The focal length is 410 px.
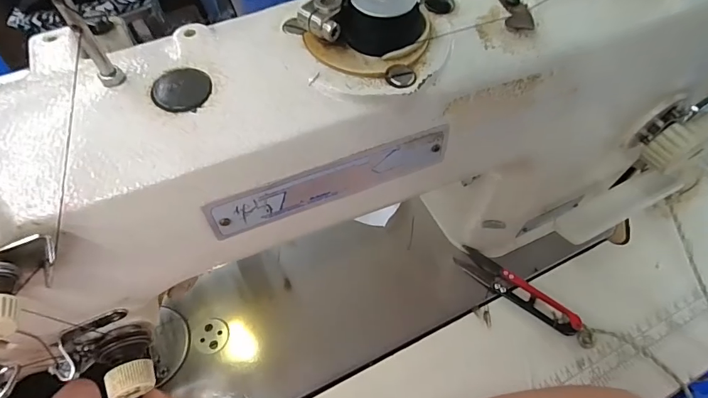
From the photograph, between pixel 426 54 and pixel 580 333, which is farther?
pixel 580 333

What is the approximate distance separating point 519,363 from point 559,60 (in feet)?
0.76

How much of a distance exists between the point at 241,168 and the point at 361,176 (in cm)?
5.1

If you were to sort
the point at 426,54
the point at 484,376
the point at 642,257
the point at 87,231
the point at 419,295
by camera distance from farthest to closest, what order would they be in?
the point at 419,295, the point at 642,257, the point at 484,376, the point at 426,54, the point at 87,231

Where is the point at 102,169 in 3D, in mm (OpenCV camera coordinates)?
(-84, -10, 138)

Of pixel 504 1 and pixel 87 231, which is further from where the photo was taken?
pixel 504 1

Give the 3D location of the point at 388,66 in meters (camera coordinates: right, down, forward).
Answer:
(0.013, -0.052, 0.160)

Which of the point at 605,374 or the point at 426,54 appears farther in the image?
the point at 605,374

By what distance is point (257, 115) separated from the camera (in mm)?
152

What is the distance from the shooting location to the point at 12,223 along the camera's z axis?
0.13 meters

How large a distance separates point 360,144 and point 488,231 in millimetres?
230

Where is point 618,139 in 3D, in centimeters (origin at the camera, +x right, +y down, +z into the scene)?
(17.4, -3.9, 27.1)

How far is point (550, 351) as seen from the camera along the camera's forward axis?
316 millimetres

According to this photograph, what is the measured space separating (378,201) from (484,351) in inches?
7.01

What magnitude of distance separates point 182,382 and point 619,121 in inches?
15.62

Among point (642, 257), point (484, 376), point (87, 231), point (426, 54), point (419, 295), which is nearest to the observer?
point (87, 231)

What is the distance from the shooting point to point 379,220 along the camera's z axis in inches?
14.63

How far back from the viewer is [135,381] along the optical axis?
187 millimetres

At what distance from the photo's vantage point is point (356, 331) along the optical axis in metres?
0.45

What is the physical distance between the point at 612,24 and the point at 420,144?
104 millimetres

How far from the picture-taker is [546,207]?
1.056ft

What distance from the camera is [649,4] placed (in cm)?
19.2

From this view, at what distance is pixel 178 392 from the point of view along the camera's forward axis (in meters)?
0.36
